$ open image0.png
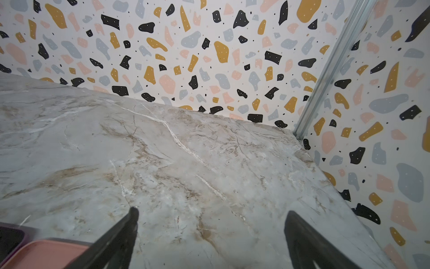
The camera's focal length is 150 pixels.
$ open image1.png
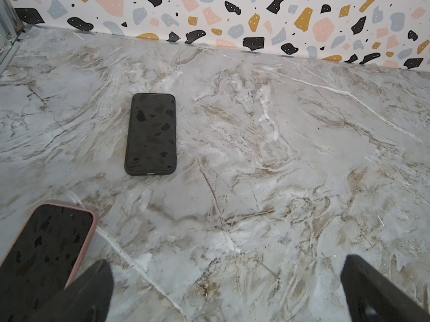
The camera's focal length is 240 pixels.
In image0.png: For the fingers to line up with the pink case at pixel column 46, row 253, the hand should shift 171 millimetres left.
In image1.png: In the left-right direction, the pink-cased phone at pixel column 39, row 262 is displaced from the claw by 199 millimetres left.
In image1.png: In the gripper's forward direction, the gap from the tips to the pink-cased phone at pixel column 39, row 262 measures 113 millimetres.
